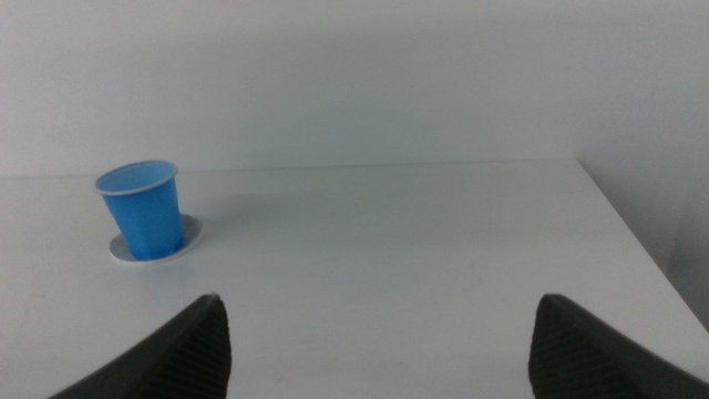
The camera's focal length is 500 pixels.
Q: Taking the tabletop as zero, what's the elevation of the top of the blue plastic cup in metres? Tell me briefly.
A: Its top is 0.082 metres up.
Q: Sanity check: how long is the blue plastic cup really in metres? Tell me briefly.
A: 0.096 metres or so.
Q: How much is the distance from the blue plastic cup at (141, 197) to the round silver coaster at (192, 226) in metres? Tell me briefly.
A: Just about 0.100 metres.
